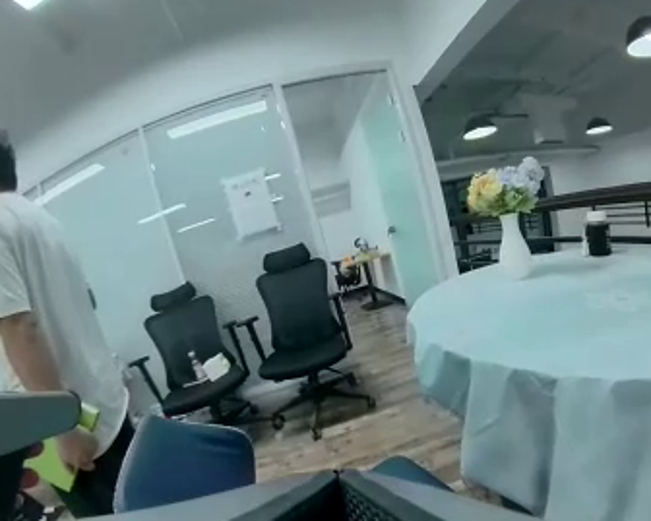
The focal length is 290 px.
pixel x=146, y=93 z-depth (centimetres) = 216
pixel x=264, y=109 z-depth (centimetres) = 228
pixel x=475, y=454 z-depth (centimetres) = 42
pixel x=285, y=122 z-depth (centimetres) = 226
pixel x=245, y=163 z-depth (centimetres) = 225
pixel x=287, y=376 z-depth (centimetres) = 147
